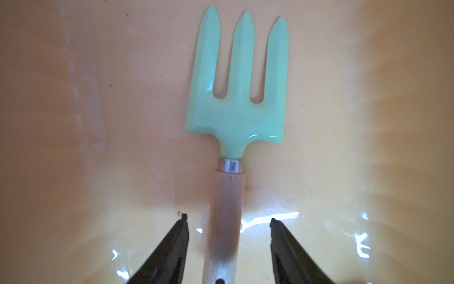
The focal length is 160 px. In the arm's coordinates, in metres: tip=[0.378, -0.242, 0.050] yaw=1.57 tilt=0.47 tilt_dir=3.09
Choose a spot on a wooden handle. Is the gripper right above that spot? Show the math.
Wooden handle: pixel (220, 264)
Spot straight below the gripper: (227, 225)
Offset right in the image ≈ -0.004 m
Offset up in the image ≈ -0.021 m
Image right, in the arm's axes = (cos(yaw), sin(yaw)) = (cos(1.57), sin(1.57)) = (0.001, 1.000)
Image up, in the arm's axes = (-sin(yaw), cos(yaw)) = (-1.000, 0.001)
Move = offset right · image right + offset up · image up = -0.004 · (0.001, 1.000) + (-0.021) · (-1.000, 0.001) = (0.021, -0.004) m
Target = tip + move = (0.378, -0.242) + (0.021, -0.004) = (0.399, -0.246) m
Length of the move = √(0.021² + (-0.004)²) = 0.021 m
Lined up (within 0.02 m)? 0.021 ≥ 0.02, so no
